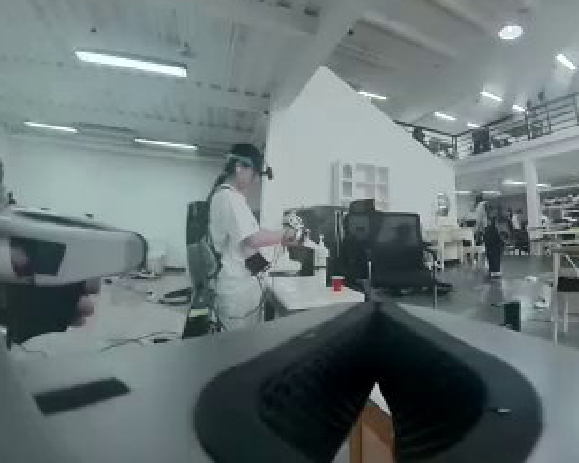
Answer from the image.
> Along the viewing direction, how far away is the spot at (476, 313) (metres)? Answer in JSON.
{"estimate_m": 2.230}
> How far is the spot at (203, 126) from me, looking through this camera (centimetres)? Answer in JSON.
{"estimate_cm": 524.7}
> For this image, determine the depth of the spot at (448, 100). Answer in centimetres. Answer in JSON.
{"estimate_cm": 678.7}
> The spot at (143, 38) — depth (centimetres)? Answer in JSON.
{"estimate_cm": 257.5}
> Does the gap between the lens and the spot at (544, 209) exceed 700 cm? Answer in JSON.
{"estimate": false}
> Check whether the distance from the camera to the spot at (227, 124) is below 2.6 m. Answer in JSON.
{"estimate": false}
